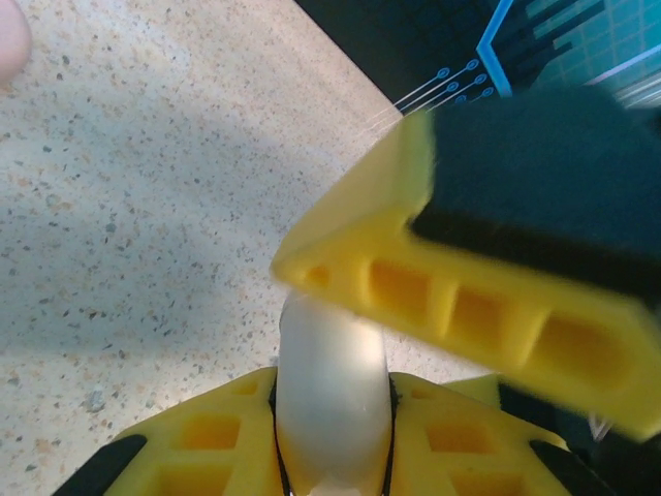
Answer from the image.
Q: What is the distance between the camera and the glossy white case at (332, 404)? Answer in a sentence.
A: The depth of the glossy white case at (332, 404) is 65 millimetres.
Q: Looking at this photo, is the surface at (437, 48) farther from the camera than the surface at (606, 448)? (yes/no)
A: Yes.
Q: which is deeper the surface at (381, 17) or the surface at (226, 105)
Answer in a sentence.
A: Seen from the camera, of the surface at (381, 17) and the surface at (226, 105) the further one is the surface at (381, 17).
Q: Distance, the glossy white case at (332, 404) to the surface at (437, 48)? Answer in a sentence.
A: The glossy white case at (332, 404) and the surface at (437, 48) sit about 587 millimetres from each other.
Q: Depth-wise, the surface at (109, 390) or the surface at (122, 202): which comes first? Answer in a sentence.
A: Looking at the surface at (109, 390) and the surface at (122, 202), what sits nearer the lens is the surface at (109, 390).
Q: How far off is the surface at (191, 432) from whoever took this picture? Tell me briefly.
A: The depth of the surface at (191, 432) is 70 millimetres.
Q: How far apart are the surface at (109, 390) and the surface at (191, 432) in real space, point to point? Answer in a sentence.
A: A string stretched from the surface at (109, 390) to the surface at (191, 432) would measure 99 millimetres.
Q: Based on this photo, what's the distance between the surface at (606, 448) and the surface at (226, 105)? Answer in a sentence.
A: The segment joining the surface at (606, 448) and the surface at (226, 105) has a length of 267 millimetres.
